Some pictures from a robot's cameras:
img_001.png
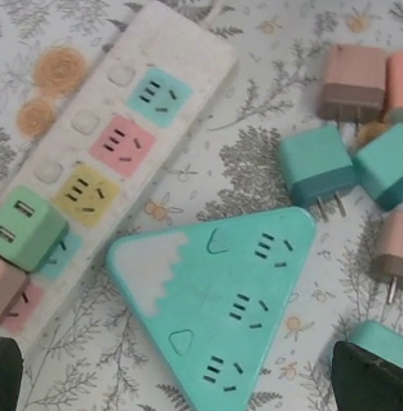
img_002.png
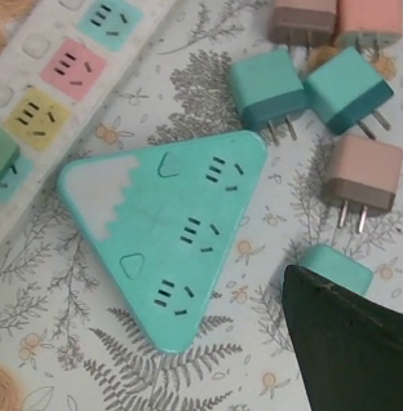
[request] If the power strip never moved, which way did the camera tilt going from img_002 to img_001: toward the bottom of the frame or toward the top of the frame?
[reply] toward the top of the frame
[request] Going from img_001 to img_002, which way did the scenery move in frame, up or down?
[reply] up
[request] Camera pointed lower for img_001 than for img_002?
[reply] no
